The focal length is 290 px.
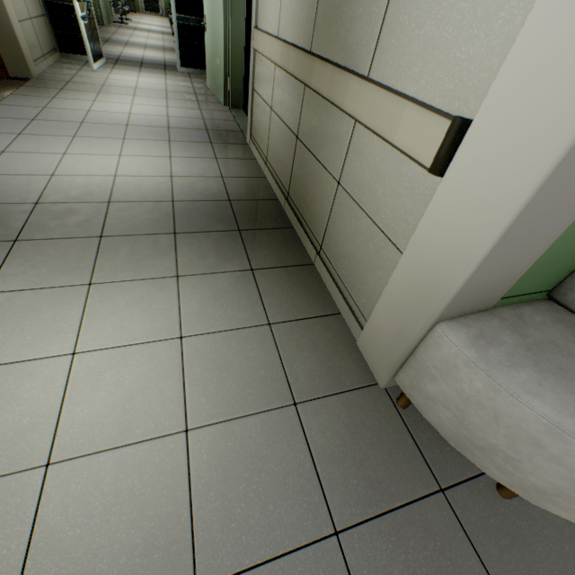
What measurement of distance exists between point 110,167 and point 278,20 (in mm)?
2033

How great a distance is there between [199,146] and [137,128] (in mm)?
913

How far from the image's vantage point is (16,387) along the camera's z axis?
4.17 feet

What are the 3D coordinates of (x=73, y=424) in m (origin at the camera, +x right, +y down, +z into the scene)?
(-0.90, 0.57, 1.20)

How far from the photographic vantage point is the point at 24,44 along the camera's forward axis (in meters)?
4.41

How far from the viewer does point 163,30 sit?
12.2 meters

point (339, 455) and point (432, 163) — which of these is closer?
point (432, 163)

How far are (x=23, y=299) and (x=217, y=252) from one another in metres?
1.14

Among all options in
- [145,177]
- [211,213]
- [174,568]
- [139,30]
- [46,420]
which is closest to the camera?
[174,568]

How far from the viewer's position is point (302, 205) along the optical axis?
7.73 feet

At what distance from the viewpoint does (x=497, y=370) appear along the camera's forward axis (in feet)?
3.20

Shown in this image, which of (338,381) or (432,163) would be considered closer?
(432,163)

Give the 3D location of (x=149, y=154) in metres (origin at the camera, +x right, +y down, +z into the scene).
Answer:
(-1.53, -1.48, 3.20)

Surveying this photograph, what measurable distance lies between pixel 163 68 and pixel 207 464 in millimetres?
8261

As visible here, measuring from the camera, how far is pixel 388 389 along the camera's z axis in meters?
1.53

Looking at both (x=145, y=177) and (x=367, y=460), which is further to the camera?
(x=145, y=177)

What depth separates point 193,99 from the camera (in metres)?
5.07

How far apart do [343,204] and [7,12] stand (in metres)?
5.91

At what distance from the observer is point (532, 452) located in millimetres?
945

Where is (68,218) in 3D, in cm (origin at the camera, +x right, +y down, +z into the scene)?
(-166, -52, 218)

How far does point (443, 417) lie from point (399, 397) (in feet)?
0.96

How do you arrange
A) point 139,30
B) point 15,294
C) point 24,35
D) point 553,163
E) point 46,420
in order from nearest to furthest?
point 553,163 → point 46,420 → point 15,294 → point 24,35 → point 139,30

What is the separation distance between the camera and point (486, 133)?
863 mm
